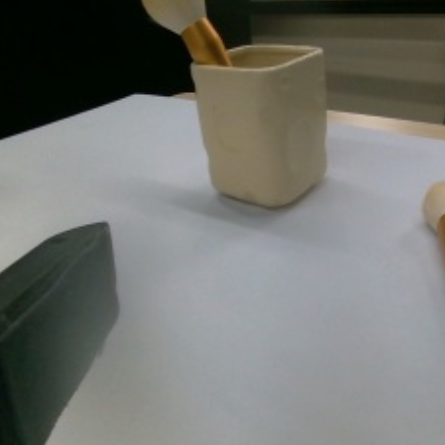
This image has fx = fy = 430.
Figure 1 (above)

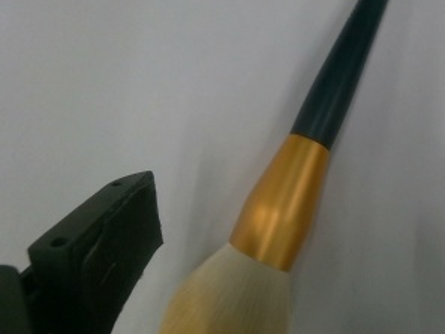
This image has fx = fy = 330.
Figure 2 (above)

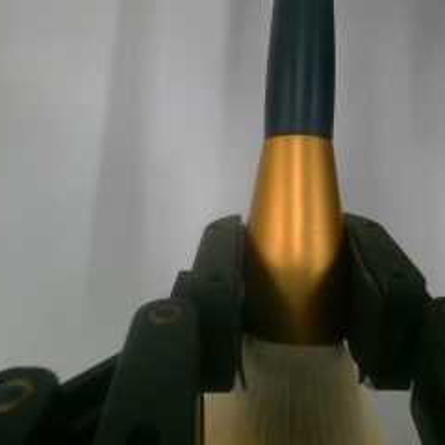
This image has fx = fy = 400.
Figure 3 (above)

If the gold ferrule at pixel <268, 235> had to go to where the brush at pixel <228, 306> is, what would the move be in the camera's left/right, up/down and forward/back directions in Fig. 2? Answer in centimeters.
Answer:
left 1.2, down 1.9, back 0.9
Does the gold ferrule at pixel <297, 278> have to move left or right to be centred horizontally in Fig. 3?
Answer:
left
